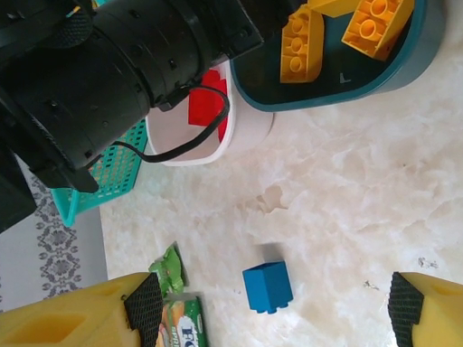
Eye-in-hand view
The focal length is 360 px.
To grasp the blue lego at (x=267, y=282), what opening width is needed?
4.4 cm
